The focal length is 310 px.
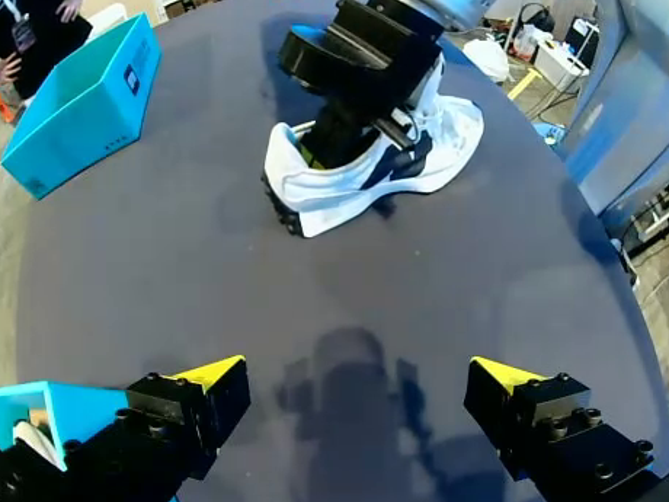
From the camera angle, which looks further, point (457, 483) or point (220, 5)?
point (220, 5)

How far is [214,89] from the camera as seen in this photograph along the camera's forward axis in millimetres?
473

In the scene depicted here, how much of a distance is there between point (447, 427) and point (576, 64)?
248.4 centimetres

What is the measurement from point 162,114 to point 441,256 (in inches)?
20.60

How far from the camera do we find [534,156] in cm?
37.5

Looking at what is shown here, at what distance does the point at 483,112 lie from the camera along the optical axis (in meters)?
0.414

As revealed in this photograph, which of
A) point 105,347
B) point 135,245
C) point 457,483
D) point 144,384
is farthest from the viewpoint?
point 135,245

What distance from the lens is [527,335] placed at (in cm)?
27.6

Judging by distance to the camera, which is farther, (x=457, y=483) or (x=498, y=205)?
(x=498, y=205)

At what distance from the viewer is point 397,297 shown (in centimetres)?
30.5

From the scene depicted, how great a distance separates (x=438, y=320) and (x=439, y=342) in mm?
23

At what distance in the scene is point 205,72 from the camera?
0.505m

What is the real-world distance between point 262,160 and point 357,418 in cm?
32.7

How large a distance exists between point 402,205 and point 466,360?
7.34 inches

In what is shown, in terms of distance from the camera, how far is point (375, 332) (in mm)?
293

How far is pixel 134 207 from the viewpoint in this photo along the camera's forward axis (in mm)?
376

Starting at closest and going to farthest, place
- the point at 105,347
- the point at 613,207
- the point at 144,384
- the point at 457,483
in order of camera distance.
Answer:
the point at 144,384
the point at 457,483
the point at 105,347
the point at 613,207

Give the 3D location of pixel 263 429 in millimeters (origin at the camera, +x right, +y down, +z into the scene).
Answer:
(-72, 173, 258)

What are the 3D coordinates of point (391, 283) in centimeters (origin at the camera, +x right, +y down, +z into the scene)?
(5.9, 3.3, 31.2)

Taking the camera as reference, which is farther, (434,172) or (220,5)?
(220,5)

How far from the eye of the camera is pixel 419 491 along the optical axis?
0.729ft

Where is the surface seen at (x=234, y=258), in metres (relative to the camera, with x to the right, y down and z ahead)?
(-0.112, 0.008, 0.334)

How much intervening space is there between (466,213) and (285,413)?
0.298 m
